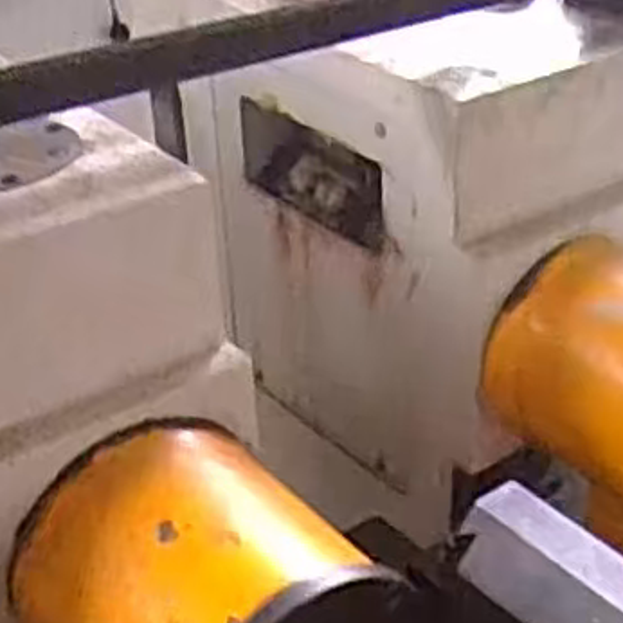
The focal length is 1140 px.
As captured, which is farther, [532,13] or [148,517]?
[532,13]

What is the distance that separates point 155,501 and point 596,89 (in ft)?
1.208

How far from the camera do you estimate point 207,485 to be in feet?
1.550

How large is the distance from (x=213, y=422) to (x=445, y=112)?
20.4 cm

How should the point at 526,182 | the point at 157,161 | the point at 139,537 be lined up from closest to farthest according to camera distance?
the point at 139,537, the point at 157,161, the point at 526,182

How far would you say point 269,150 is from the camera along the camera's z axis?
2.676ft

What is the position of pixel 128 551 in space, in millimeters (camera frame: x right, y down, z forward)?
(-73, 96, 456)

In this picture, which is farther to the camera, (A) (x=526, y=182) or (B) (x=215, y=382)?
(A) (x=526, y=182)

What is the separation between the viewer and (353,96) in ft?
2.147

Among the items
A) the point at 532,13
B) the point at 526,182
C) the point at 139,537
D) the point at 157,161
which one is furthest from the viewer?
the point at 532,13

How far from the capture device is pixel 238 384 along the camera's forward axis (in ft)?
1.784

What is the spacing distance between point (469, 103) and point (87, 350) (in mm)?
233

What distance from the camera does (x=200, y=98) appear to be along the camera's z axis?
31.87 inches

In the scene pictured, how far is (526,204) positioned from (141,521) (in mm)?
305

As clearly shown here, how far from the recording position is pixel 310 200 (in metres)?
0.764

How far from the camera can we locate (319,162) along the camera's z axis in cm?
78.6

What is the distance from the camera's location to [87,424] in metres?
0.507

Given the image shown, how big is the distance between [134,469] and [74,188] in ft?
0.407

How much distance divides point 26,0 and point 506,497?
1.501 m

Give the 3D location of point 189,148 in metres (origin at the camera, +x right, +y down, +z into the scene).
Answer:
(-0.085, -0.115, 0.835)

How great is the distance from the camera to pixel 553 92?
0.636m

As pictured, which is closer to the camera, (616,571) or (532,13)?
(616,571)

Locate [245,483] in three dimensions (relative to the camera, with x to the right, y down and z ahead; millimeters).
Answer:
(-28, 73, 484)
